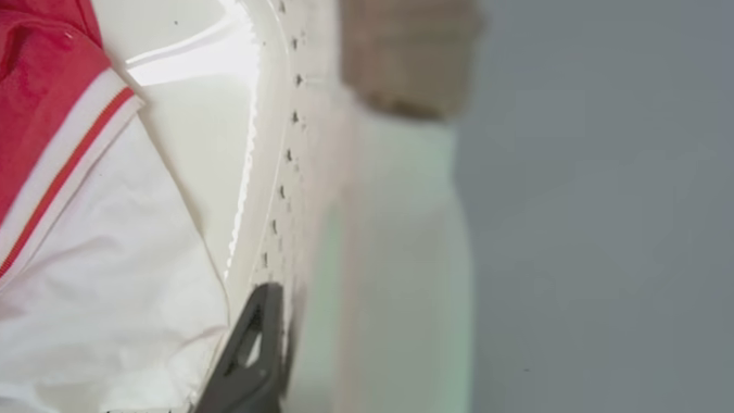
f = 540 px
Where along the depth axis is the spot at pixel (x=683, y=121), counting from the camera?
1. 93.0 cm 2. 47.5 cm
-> 2
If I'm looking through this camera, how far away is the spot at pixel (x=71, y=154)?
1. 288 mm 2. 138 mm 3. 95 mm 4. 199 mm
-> 4
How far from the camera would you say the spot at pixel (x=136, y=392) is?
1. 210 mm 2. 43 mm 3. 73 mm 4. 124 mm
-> 1
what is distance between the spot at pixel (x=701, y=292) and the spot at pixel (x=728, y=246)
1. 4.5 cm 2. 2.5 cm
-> 1
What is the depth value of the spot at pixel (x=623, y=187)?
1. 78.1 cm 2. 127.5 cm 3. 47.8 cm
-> 3
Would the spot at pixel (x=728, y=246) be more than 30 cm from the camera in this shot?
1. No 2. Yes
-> 2
